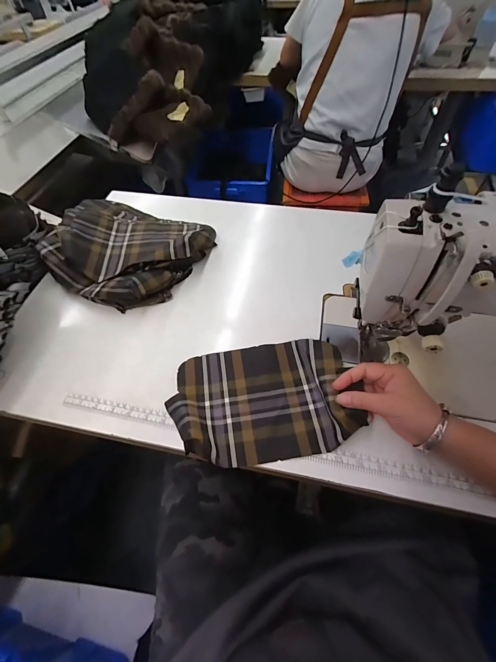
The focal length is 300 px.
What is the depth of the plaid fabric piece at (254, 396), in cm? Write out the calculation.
Opposite edges: (183, 445), (366, 411)
Real size: about 25.0 cm
Size in pixels = sqrt((366 - 183)^2 + (445 - 411)^2) = 186 px
Distance from the camera = focal length * real size / size in pixels = 300 * 25.0 / 186 = 40.3 cm
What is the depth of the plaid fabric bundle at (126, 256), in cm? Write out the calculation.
Opposite edges: (42, 236), (190, 274)
Real size: about 28.1 cm
Size in pixels = sqrt((190 - 42)^2 + (274 - 236)^2) = 153 px
Distance from the camera = focal length * real size / size in pixels = 300 * 28.1 / 153 = 55.1 cm
